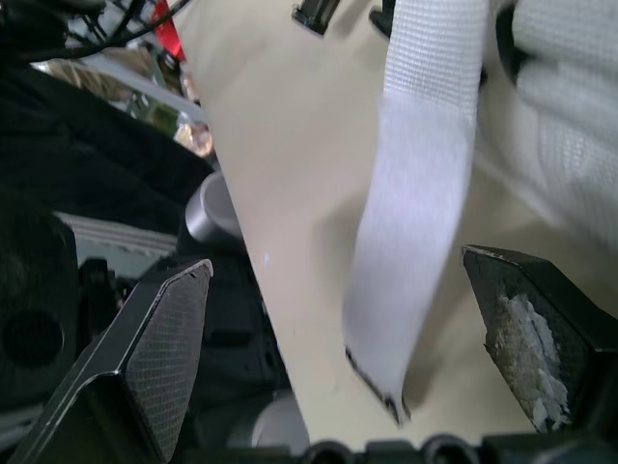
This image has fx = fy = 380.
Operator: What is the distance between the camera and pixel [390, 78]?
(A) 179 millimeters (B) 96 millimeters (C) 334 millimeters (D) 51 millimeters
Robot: B
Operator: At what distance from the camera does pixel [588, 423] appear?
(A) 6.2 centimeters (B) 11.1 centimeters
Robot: A
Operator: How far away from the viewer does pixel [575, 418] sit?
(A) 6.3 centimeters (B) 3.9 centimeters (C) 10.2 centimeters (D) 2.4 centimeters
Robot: A
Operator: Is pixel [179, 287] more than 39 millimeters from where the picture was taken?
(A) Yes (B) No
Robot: A
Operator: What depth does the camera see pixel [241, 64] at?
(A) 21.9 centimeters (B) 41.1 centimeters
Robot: A
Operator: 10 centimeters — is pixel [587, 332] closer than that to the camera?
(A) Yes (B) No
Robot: A
